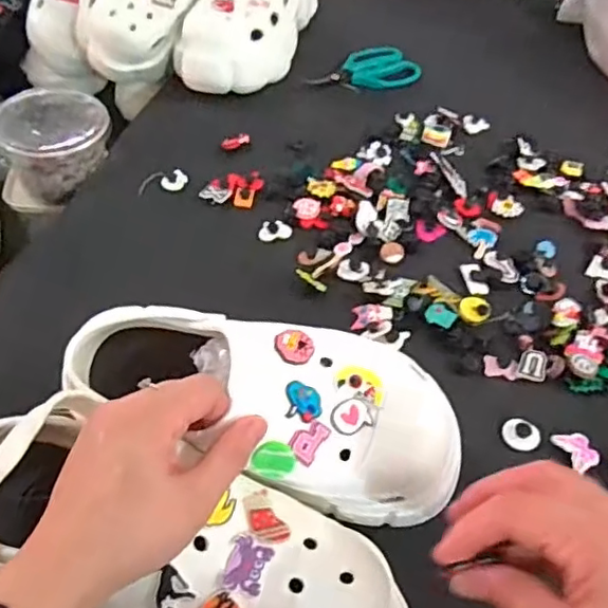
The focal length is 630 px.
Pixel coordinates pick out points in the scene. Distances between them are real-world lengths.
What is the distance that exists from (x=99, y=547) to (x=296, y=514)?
110mm

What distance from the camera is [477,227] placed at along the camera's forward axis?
1.955ft

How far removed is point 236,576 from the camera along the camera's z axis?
305mm

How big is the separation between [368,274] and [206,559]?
1.020 ft

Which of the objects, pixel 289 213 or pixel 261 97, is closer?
pixel 289 213

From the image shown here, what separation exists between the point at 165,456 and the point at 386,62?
2.092 feet

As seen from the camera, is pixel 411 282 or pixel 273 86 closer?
pixel 411 282

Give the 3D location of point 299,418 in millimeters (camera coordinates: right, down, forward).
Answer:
(-3, 65, 350)

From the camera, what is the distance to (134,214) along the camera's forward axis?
0.598 metres

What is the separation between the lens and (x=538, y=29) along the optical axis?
85.8cm

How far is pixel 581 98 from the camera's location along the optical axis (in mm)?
760

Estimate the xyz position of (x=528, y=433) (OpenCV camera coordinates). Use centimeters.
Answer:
(16.0, 9.4, 45.4)

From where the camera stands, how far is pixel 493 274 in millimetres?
562

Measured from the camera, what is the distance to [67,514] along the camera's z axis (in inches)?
10.84

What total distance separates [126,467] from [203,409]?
0.187ft

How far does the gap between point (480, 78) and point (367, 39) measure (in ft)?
0.490

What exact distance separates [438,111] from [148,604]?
0.594m

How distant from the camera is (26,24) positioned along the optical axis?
0.827 meters

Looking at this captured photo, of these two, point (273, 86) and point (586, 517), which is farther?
point (273, 86)

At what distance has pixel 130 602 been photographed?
0.306 meters

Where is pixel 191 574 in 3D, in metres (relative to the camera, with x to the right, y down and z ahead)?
(-0.057, 0.137, 0.303)

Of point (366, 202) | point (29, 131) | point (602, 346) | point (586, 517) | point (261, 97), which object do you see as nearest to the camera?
point (586, 517)

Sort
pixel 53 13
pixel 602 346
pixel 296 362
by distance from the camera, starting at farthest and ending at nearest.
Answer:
pixel 53 13, pixel 602 346, pixel 296 362
